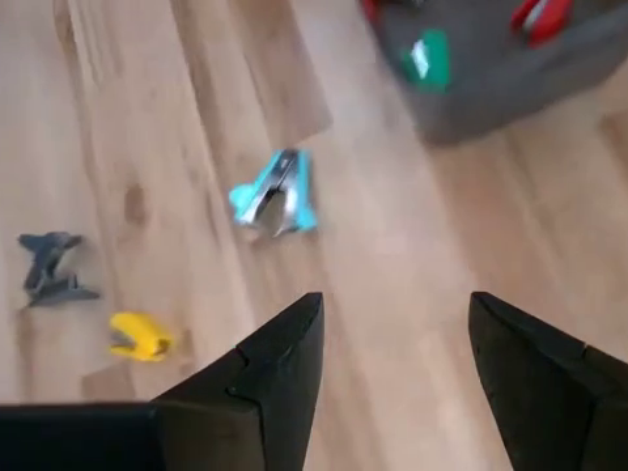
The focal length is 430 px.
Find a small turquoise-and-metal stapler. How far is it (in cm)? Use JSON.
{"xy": [283, 177], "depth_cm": 25.7}
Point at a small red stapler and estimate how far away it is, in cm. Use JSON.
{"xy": [530, 21], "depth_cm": 23.5}
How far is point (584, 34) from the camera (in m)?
0.169
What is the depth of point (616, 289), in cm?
21.5
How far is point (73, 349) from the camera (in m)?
0.285
